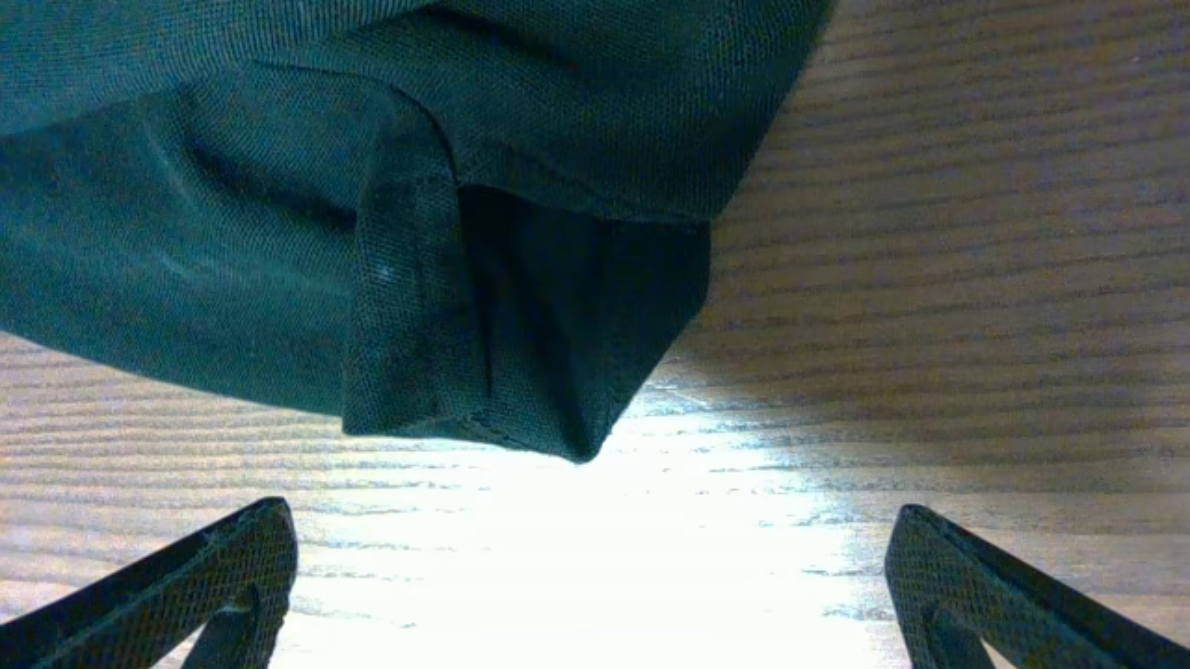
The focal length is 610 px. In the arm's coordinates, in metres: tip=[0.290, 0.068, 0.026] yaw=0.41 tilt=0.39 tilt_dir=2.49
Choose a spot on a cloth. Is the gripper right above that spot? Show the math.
Cloth: pixel (266, 240)
Spot straight below the gripper: (624, 472)
Offset right in the picture ≈ -0.079 m
Offset up in the picture ≈ 0.051 m
Picture right, in the arm's axes = (cos(yaw), sin(yaw)) = (cos(0.41), sin(0.41)) = (0.917, 0.399)
Picture up, in the arm's axes = (-sin(yaw), cos(yaw)) = (-0.399, 0.917)
Move = offset right · picture right + offset up · picture up = -0.079 · (0.917, 0.399) + 0.051 · (-0.399, 0.917) = (-0.093, 0.015) m
New position = tip + move = (0.290, 0.068) + (-0.093, 0.015) = (0.197, 0.083) m
Length of the move = √((-0.093)² + 0.015²) = 0.094 m
Lined up (within 0.02 m)? 0.094 ≥ 0.02, so no
